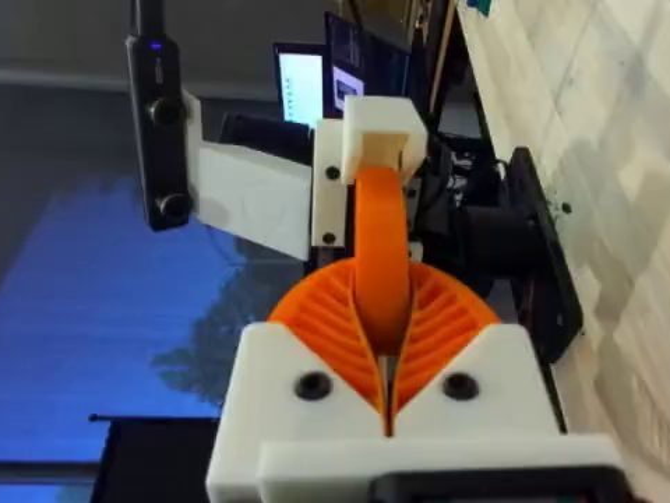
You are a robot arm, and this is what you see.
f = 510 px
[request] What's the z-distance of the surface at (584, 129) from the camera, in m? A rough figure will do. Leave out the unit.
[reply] 0.37
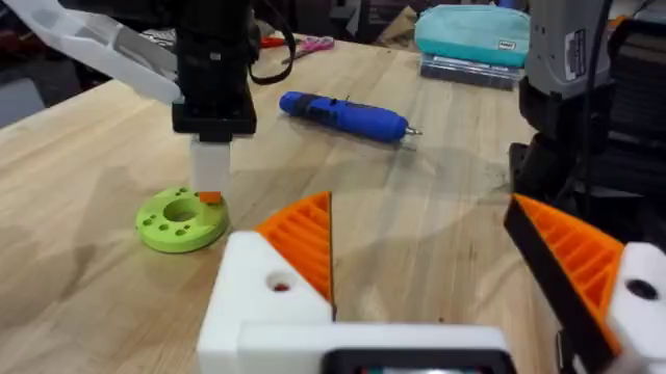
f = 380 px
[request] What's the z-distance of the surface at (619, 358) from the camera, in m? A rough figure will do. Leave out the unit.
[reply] 0.13
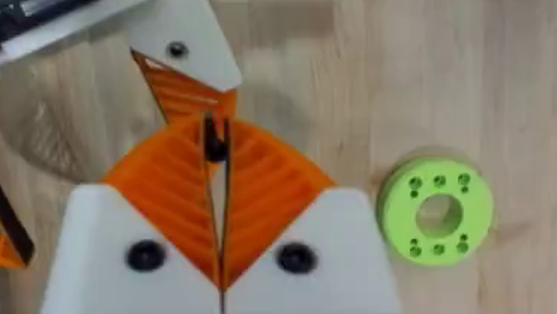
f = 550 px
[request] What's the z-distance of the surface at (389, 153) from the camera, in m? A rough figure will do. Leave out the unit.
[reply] 0.46
